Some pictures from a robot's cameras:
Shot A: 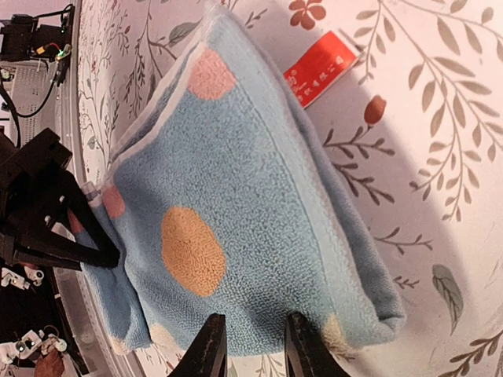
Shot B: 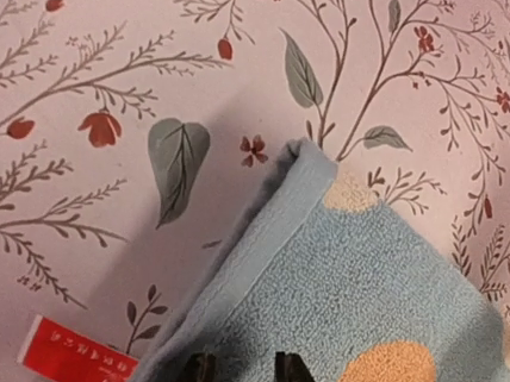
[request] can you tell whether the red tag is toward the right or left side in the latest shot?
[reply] Left.
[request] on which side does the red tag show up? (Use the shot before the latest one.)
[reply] Right.
